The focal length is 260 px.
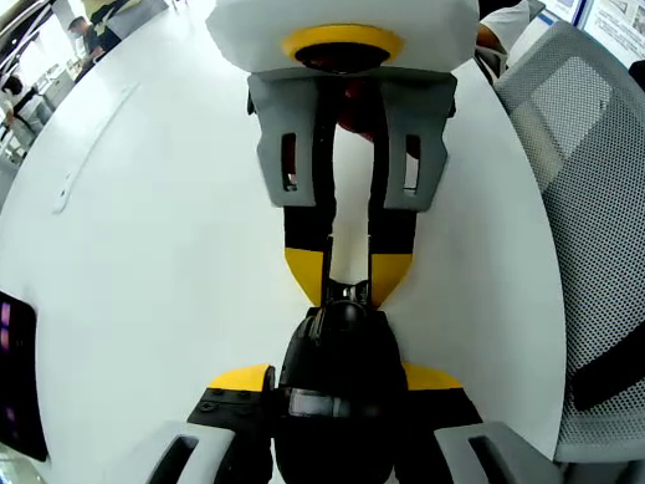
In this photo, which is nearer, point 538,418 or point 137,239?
point 538,418

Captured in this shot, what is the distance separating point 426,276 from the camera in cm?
17.1

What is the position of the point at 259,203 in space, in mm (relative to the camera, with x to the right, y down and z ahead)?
(-50, -30, 203)

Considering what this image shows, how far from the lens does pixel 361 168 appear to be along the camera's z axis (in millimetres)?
209

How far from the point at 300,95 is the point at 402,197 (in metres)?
0.065

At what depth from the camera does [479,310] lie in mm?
157

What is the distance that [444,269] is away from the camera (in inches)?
6.75

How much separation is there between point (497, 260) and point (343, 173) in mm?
141

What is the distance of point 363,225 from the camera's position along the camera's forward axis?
0.624 ft

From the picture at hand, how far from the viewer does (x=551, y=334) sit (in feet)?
0.461

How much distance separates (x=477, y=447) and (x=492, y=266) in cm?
15.2

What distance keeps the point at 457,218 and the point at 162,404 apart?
271 millimetres

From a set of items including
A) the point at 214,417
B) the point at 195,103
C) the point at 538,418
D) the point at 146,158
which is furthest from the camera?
the point at 195,103

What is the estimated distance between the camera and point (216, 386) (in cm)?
8.3

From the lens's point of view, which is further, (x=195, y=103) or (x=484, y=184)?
(x=195, y=103)

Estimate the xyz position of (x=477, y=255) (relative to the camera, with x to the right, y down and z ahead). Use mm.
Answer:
(115, 10, 172)

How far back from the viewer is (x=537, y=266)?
162 millimetres
